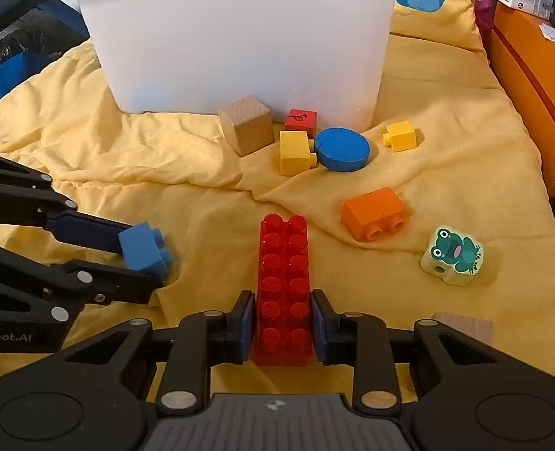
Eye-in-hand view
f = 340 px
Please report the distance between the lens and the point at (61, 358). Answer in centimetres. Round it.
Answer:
6
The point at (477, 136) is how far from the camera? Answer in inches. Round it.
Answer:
9
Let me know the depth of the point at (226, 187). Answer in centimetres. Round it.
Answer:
21
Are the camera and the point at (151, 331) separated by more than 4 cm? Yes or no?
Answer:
yes
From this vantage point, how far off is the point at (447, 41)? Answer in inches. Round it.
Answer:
13
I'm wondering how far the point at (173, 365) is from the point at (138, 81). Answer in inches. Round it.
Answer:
10
